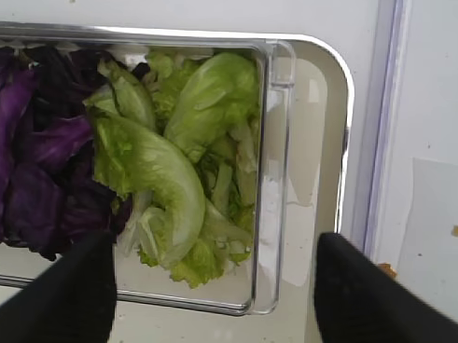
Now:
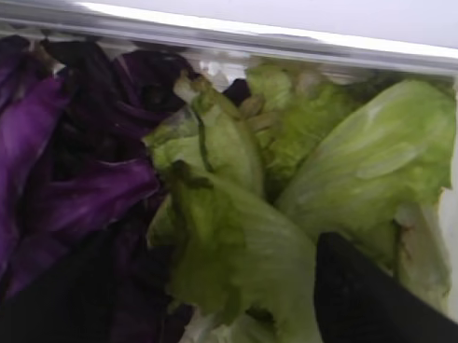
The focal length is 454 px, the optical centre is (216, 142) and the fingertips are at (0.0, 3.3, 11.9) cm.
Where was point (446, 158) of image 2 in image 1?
[249, 97]
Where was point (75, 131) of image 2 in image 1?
[45, 102]
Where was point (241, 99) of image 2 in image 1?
[142, 74]
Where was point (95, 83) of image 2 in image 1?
[54, 71]
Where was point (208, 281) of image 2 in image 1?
[115, 172]
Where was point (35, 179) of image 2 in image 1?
[22, 130]
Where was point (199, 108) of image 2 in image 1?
[111, 79]
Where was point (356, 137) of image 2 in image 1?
[195, 87]
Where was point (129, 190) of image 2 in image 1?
[80, 135]
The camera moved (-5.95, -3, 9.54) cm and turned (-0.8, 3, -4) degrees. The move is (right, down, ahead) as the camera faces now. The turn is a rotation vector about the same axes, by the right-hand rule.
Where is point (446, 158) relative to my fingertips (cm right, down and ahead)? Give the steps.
In image 1: (249, 97)
Lens distortion: small
Corrected for the turn = (249, 97) rotated by (0.8, -3, 4) degrees = (228, 92)
Disparity in x = 228 - 446 = -218 px
Pixels from centre = 228 - 216 = 12 px
Depth = (focal length * move right - pixels from centre * move ahead) / disparity = (454 * (-5.95) - 12 * 9.54) / (-218) = (-2701.3 - 114.48) / (-218) = -2815.78 / (-218) = 12.9 cm
Right of the camera = (x - centre x) * depth / focal length = (446 - 216) * 12.9 / 454 = 6.5 cm
Down from the camera = (y - centre y) * depth / focal length = (158 - 142) * 12.9 / 454 = 0.5 cm
Offset = (right, down, depth) - fingertips = (6.5, 0.5, 12.9) - (0.0, 3.3, 11.9) = (6.5, -2.8, 1.0) cm
Between the fingers? no
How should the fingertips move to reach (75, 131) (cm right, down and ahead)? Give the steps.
In image 1: (45, 102)
Lens distortion: small
Corrected for the turn = (45, 102) rotated by (0.8, -3, 4) degrees = (21, 82)
Disparity in x = 21 - 75 = -54 px
Pixels from centre = 21 - 216 = -195 px
Depth = (focal length * move right - pixels from centre * move ahead) / disparity = (454 * (-5.95) - (-195) * 9.54) / (-54) = (-2701.3 - (-1860.3)) / (-54) = -841 / (-54) = 15.6 cm
Right of the camera = (x - centre x) * depth / focal length = (75 - 216) * 15.6 / 454 = -4.8 cm
Down from the camera = (y - centre y) * depth / focal length = (131 - 142) * 15.6 / 454 = -0.4 cm
Offset = (right, down, depth) - fingertips = (-4.8, -0.4, 15.6) - (0.0, 3.3, 11.9) = (-4.8, -3.7, 3.7) cm
Between the fingers? no
